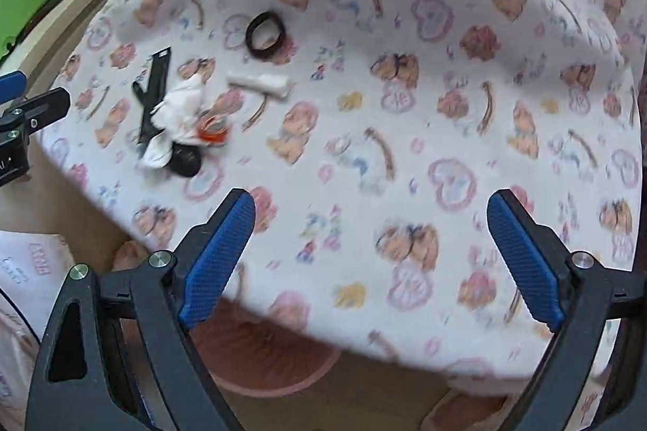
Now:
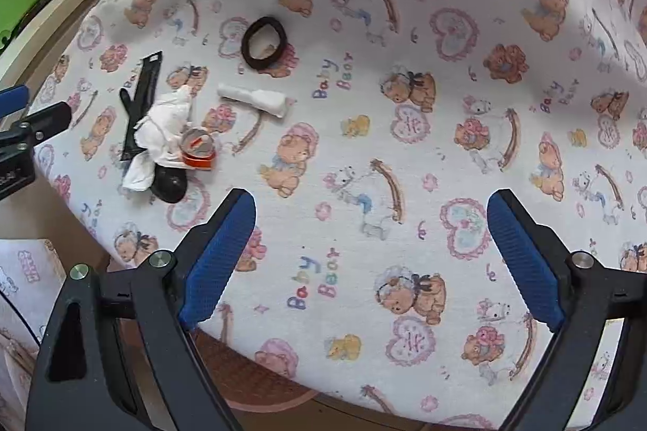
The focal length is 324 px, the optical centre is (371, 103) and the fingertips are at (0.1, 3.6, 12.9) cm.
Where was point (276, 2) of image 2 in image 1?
out of view
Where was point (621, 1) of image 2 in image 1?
out of view
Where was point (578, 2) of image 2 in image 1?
out of view
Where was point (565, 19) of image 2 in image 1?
out of view
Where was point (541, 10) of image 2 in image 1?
out of view
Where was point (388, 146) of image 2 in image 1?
[379, 117]
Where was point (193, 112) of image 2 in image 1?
[205, 96]
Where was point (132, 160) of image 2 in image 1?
[150, 141]
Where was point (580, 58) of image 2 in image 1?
[545, 33]
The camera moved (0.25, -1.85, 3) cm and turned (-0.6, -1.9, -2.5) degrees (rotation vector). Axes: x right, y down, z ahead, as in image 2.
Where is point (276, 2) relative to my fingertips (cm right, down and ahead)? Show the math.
Same point in image 1: out of view, so can't triangulate
Depth by eye ≈ 22.0 cm
Right of the camera ≈ -6.9 cm
Down from the camera ≈ -7.3 cm
Offset = (right, down, depth) − fingertips = (-6.9, -7.3, 22.0) − (0.1, 3.6, 12.9) = (-7.0, -10.9, 9.1) cm
Between the fingers? no
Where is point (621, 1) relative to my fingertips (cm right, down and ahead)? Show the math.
Same point in image 1: out of view, so can't triangulate
Depth by eye ≈ 20.0 cm
Right of the camera ≈ 20.8 cm
Down from the camera ≈ -8.5 cm
Offset = (right, down, depth) − fingertips = (20.8, -8.5, 20.0) − (0.1, 3.6, 12.9) = (20.7, -12.1, 7.1) cm
Between the fingers? no
